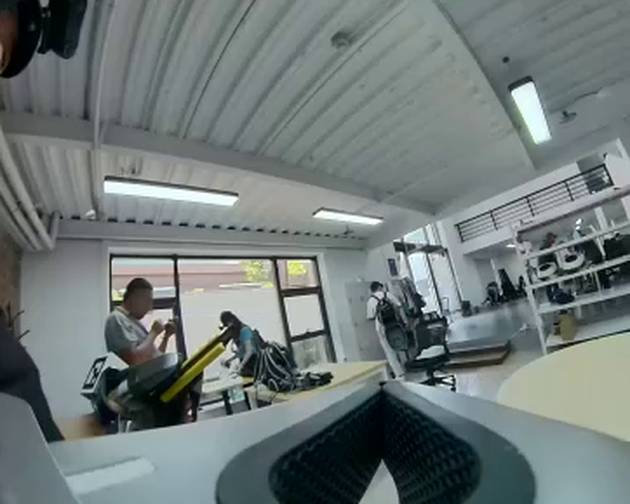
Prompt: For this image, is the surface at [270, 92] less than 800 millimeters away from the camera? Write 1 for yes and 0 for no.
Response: 0

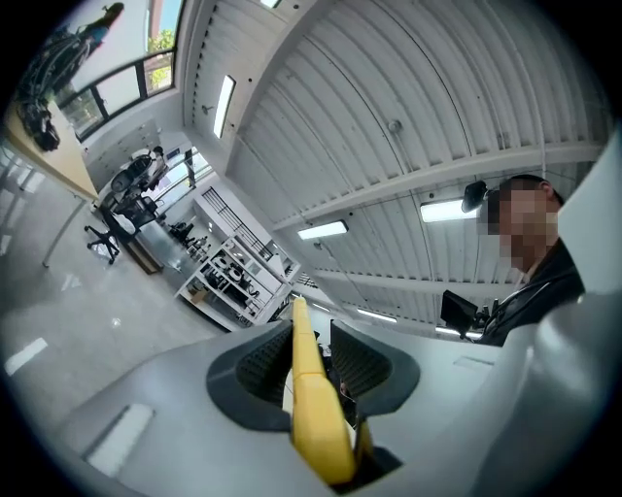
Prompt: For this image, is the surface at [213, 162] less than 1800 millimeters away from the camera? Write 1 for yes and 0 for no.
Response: 0

